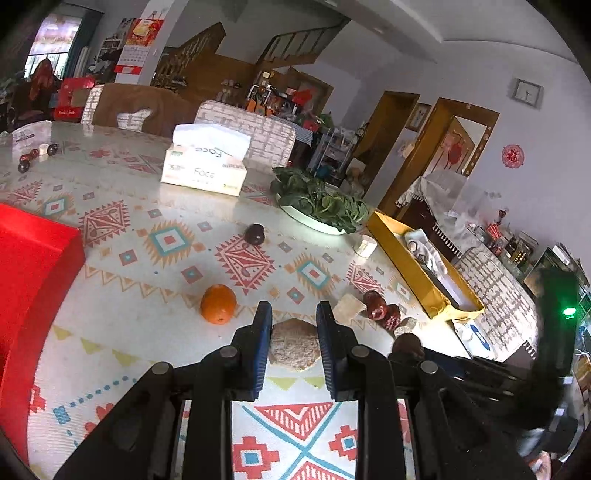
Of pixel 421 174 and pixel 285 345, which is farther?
pixel 421 174

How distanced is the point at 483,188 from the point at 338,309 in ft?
6.92

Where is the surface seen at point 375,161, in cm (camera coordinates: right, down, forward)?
(122.3, -132.0, 310.5)

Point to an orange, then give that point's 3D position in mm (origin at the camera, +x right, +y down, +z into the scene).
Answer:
(218, 303), at (-56, 40, 158)

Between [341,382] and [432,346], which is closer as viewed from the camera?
[341,382]

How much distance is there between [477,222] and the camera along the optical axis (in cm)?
124.1

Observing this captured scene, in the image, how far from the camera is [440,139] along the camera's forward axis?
7.269 feet

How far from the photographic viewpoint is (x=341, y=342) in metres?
0.09

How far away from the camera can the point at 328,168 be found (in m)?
3.66

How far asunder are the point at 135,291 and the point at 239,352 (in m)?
0.14

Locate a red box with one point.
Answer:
(33, 266)

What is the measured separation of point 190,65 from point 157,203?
3.93 metres

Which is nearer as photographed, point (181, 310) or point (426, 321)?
point (181, 310)

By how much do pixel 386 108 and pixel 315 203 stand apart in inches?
146.93

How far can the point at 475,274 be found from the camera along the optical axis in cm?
59.3

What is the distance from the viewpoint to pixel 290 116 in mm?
2502

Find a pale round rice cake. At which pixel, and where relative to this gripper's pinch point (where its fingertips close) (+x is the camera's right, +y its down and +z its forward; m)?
[294,345], offset (0.000, 0.014, -0.023)

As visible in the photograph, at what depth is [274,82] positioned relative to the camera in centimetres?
235.0

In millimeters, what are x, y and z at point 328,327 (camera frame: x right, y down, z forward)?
(15, 35, 96)

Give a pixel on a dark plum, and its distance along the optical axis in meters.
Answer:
(254,234), 0.270 meters

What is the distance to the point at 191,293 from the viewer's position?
0.603 ft
